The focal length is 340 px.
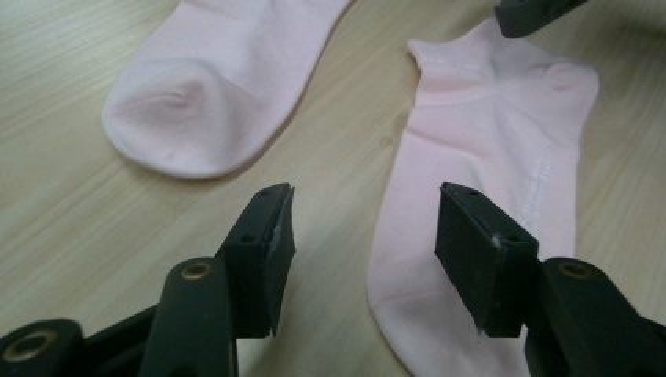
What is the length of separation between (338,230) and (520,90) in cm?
13.1

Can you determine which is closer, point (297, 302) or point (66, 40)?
point (297, 302)

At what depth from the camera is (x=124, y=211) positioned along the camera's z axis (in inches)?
4.96

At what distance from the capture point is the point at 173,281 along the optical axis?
0.216ft

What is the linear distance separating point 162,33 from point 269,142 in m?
0.09

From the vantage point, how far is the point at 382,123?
6.29 inches

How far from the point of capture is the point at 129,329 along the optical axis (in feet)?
0.21

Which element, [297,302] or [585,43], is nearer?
[297,302]

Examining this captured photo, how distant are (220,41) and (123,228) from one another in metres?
0.10

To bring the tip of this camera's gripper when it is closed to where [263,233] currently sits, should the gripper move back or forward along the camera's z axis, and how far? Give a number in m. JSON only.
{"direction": "back", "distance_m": 0.038}

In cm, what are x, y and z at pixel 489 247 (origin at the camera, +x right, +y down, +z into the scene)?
(3.2, 1.2, 7.0)

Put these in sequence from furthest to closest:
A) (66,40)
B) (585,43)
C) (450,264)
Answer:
(585,43)
(66,40)
(450,264)

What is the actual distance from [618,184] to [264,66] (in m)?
0.18

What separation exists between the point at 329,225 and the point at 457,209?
60 mm

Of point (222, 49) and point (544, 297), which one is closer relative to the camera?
point (544, 297)

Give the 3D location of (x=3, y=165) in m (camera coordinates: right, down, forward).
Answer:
(-0.126, -0.009, 0.130)

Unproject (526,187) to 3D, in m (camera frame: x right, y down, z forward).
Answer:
(0.086, -0.001, 0.151)

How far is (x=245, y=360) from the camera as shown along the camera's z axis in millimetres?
106

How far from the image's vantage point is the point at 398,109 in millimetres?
165

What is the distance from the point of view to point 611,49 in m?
0.21

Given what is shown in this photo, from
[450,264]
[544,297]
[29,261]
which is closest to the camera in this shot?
[544,297]

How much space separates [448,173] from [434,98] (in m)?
0.05

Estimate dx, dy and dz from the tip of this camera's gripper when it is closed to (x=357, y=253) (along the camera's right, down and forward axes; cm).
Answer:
(-0.1, 1.7, 1.4)

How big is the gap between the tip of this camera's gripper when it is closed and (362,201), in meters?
0.03

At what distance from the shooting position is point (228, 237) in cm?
7.4

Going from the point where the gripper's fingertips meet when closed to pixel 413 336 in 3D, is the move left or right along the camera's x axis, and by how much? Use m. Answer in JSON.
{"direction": "right", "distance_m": 0.018}

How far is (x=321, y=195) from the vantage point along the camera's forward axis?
138 mm
